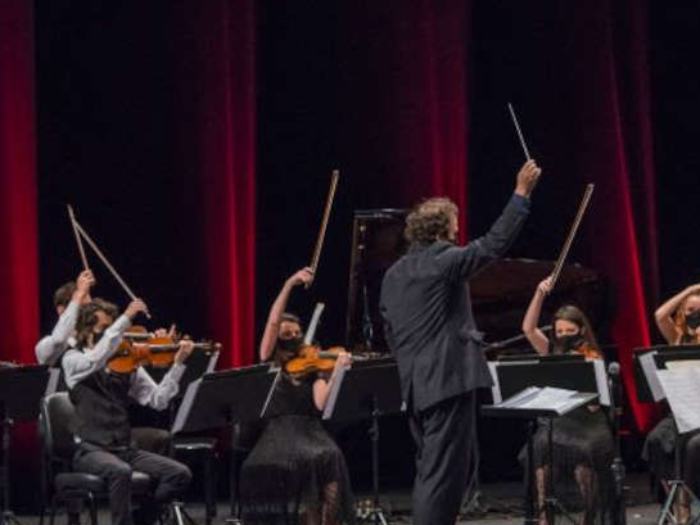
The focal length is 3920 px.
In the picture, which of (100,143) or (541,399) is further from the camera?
(100,143)

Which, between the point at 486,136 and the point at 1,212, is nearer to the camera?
the point at 1,212

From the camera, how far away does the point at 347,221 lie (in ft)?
84.6

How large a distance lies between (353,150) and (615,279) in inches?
106

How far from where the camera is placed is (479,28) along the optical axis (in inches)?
1107

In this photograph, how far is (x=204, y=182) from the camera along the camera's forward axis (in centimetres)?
2402

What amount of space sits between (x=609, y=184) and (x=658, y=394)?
31.3 ft

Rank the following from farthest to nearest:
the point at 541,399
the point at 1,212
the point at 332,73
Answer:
the point at 332,73 > the point at 1,212 > the point at 541,399

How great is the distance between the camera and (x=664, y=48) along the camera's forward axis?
2893 cm

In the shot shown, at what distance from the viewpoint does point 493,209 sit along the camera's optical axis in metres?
27.7

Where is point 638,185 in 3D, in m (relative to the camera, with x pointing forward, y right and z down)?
(28.54, 2.10, -0.56)

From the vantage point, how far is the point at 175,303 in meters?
24.1

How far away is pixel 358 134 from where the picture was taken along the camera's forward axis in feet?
85.9

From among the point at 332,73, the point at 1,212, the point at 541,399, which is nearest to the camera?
the point at 541,399

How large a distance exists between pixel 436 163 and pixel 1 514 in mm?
8519

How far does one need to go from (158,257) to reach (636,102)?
551 centimetres

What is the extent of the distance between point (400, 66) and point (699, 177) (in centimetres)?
343

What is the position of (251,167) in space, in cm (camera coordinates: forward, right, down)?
(2440, -62, -59)

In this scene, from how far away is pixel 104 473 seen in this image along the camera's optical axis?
17.3 m

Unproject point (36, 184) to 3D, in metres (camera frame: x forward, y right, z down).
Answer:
(23.28, -1.86, -0.47)

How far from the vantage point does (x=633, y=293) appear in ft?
91.5

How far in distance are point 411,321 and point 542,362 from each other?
9.50 ft

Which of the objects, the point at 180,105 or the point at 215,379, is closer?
the point at 215,379
